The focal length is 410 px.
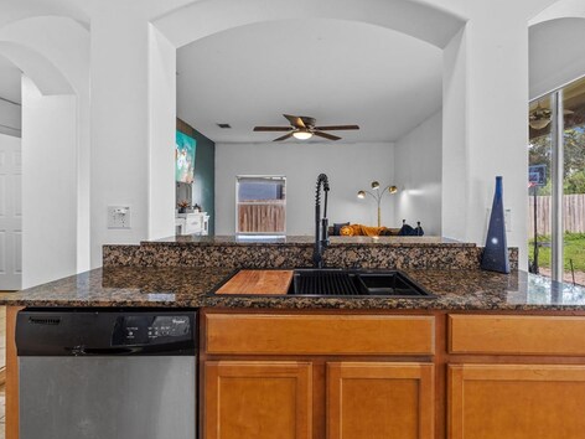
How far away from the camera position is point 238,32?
3.22 meters

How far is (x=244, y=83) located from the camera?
4517mm

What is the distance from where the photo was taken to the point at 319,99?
5.15m

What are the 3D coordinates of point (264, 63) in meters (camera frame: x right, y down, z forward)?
(-0.27, -1.50, 3.90)

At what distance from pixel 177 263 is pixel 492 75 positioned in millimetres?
1746

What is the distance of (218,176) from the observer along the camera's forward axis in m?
8.55

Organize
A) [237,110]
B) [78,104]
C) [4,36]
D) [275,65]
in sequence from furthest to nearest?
[237,110]
[275,65]
[78,104]
[4,36]

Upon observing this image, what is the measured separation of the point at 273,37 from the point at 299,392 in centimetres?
286

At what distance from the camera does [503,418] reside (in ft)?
4.20

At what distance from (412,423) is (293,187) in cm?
741

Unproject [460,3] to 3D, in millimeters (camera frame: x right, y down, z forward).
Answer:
(792, -1020, 1868)

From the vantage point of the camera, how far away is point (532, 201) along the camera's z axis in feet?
12.8

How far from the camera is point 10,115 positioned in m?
4.74

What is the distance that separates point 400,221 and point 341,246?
248 inches

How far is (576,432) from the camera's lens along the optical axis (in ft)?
4.15

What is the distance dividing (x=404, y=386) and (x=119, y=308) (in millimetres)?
957

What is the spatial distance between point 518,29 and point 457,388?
1.63m

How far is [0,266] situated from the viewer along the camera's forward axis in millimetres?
5393

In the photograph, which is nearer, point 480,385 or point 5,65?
point 480,385

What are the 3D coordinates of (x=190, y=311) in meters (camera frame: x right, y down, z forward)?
(-0.33, 0.30, 1.32)

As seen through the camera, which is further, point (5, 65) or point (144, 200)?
point (5, 65)

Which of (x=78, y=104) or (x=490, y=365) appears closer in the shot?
(x=490, y=365)

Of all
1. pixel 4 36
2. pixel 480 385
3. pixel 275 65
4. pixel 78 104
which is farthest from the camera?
pixel 275 65
